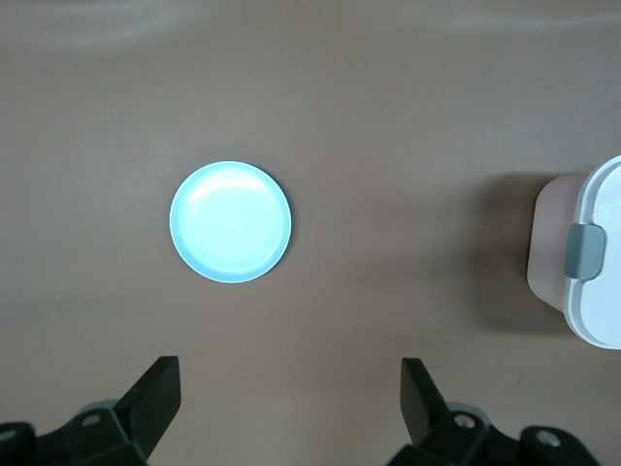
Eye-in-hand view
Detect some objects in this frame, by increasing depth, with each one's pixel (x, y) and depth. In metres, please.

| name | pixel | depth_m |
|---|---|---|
| white plastic food container | [574, 266] | 0.442 |
| light blue round plate | [230, 221] | 0.585 |

